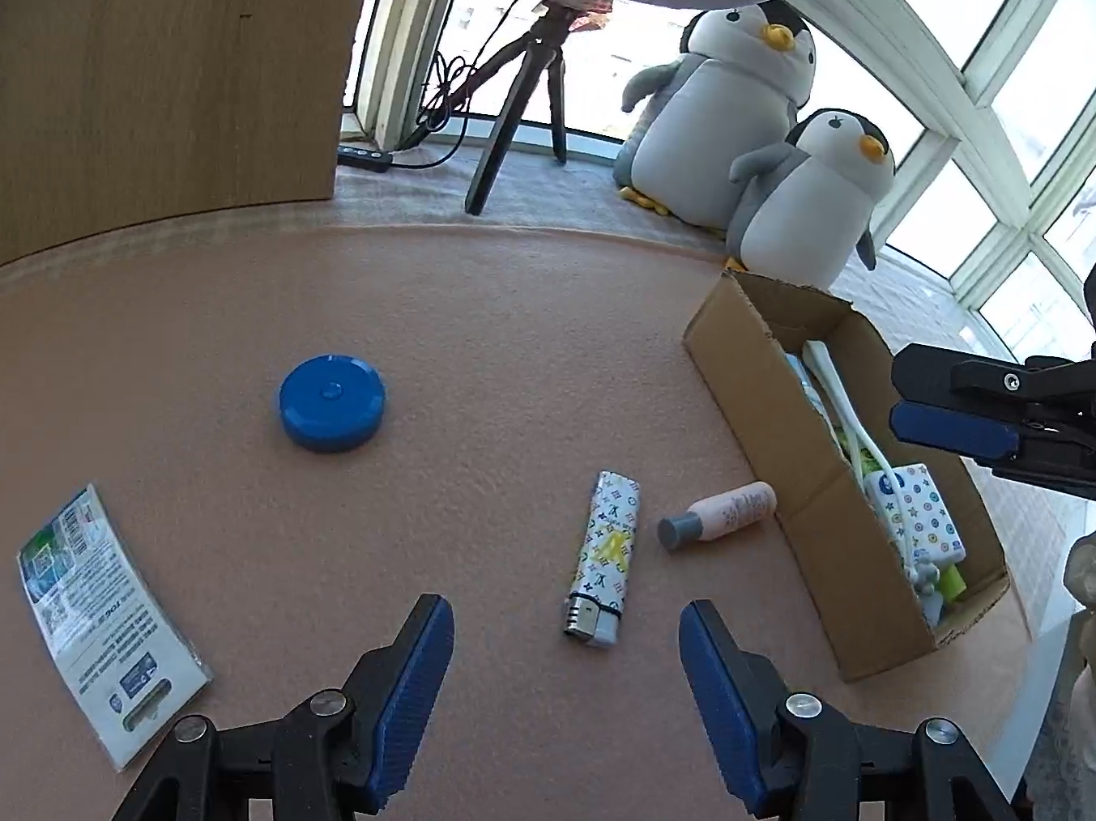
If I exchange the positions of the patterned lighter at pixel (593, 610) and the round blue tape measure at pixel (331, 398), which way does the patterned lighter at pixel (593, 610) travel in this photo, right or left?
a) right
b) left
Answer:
b) left
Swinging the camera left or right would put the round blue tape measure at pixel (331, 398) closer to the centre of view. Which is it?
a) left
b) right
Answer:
a) left
